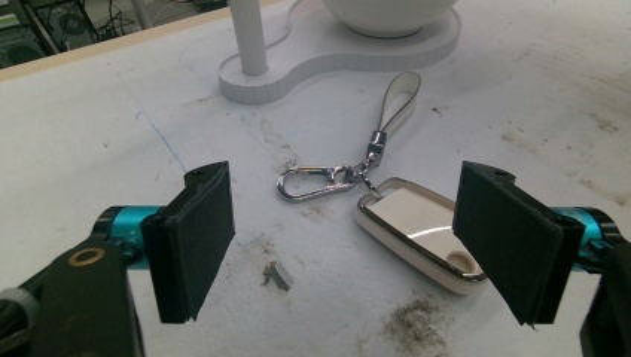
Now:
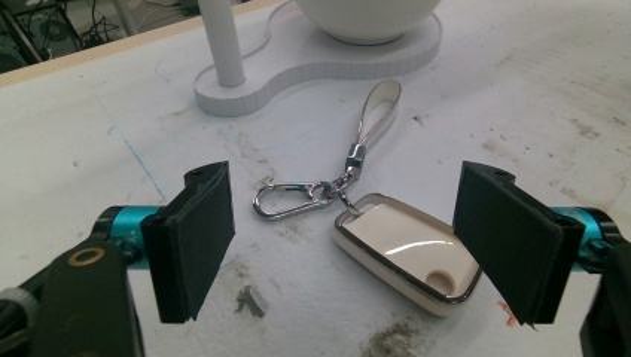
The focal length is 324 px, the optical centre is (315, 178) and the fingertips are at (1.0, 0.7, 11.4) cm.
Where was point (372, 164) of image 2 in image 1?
[393, 151]
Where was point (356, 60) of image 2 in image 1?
[376, 52]
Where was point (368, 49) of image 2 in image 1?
[387, 42]
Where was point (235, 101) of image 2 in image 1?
[259, 89]
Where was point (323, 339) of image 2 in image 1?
[346, 313]
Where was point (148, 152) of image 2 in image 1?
[174, 135]
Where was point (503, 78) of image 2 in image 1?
[522, 72]
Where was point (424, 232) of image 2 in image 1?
[445, 216]
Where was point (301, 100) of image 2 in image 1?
[322, 89]
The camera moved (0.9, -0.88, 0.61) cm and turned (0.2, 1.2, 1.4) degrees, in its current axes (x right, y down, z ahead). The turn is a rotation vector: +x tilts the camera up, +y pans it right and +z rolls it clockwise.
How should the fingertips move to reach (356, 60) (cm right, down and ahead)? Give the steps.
Match in image 1: (376, 52)
Lens distortion: small
Corrected for the turn = (376, 52) rotated by (-0.2, -1.2, -1.4) degrees = (366, 52)
Disparity in x = 366 - 356 = 10 px
Pixels from centre = 366 - 315 = 51 px
Depth = (focal length · move right - pixels from centre · move ahead) / disparity = (324 · 0.9 - 51 · 0.61) / 10 = (291.6 - 31.11) / 10 = 260.49 / 10 = 26.0 cm
Right of the camera = (x - centre x) · depth / focal length = (356 - 315) · 26.0 / 324 = 3.3 cm
Down from the camera = (y - centre y) · depth / focal length = (60 - 178) · 26.0 / 324 = -9.5 cm
Offset = (right, down, depth) - fingertips = (3.3, -9.5, 26.0) - (1.0, 0.7, 11.4) = (2.3, -10.2, 14.6) cm
Between the fingers? no
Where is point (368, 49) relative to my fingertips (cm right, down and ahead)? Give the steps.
Match in image 1: (387, 42)
Lens distortion: small
Corrected for the turn = (387, 42) rotated by (-0.2, -1.2, -1.4) degrees = (377, 42)
Disparity in x = 377 - 368 = 9 px, too small to triangulate
Depth ≈ 27.7 cm
Right of the camera = (x - centre x) · depth / focal length = (368 - 315) · 27.7 / 324 = 4.5 cm
Down from the camera = (y - centre y) · depth / focal length = (49 - 178) · 27.7 / 324 = -11.0 cm
Offset = (right, down, depth) - fingertips = (4.5, -11.0, 27.7) - (1.0, 0.7, 11.4) = (3.5, -11.7, 16.3) cm
Between the fingers? no
